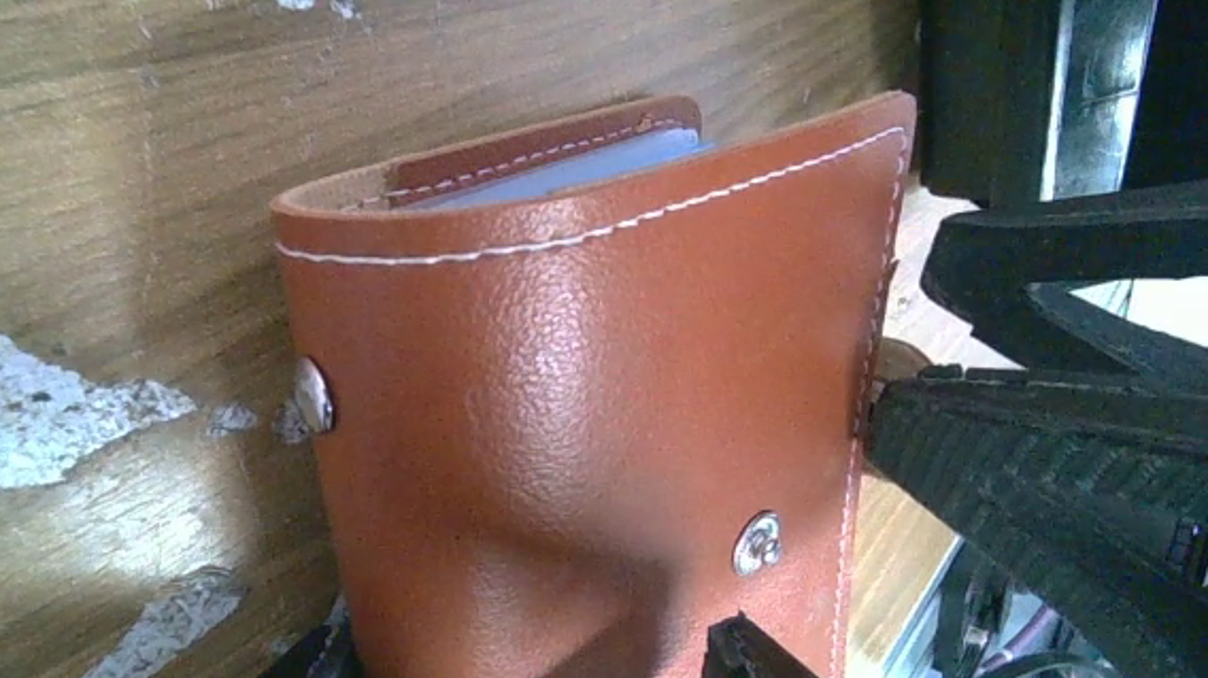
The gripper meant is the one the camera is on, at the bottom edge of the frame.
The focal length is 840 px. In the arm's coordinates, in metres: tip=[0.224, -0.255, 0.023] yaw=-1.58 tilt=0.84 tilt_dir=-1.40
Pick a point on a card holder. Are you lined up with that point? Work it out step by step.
Card holder: pixel (549, 407)
Where the gripper would land, going straight down: (530, 673)
Gap right in the picture ≈ -0.008 m (as if seen from straight overhead; perspective puts the point's pixel right of the landing spot)
Gap up in the picture ≈ 0.037 m
Picture right, in the arm's axes = (cos(yaw), sin(yaw)) = (cos(-1.58), sin(-1.58)) = (-0.009, -1.000)
Picture up, in the arm's axes = (-sin(yaw), cos(yaw)) = (1.000, -0.009)
Move = gap right · picture right + gap up · picture up = -0.008 · (-0.009, -1.000) + 0.037 · (1.000, -0.009) = (0.037, 0.008) m
Target = tip + move = (0.224, -0.255) + (0.037, 0.008) = (0.261, -0.247) m
Length of the move = √(0.037² + 0.008²) = 0.038 m
Lined up (within 0.02 m)? 0.038 ≥ 0.02, so no
